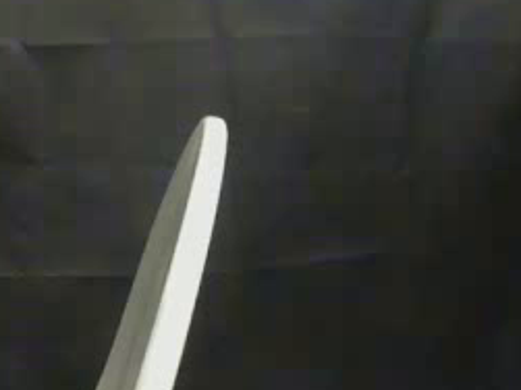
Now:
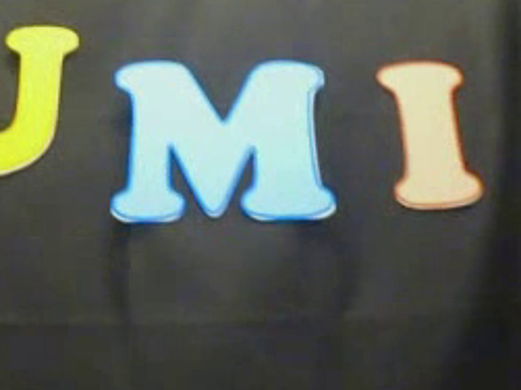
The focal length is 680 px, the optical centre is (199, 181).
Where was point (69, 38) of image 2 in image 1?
out of view
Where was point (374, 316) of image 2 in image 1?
[450, 45]
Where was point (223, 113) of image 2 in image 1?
out of view
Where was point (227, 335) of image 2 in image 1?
[318, 55]
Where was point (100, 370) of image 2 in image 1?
[195, 91]
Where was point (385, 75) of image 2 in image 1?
out of view
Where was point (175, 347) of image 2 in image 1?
[269, 67]
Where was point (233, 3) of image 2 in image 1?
out of view
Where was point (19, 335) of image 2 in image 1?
[109, 58]
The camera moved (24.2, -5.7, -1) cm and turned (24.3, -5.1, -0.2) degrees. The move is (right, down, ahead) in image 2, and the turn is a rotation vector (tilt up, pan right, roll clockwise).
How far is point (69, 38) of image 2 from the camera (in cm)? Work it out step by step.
Same point in image 1: out of view, so can't triangulate
Depth by eye ≈ 123.9 cm
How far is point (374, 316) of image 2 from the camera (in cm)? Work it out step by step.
Same point in image 1: (450, 45)
Lens distortion: too large to triangulate
Depth by eye ≈ 108.8 cm
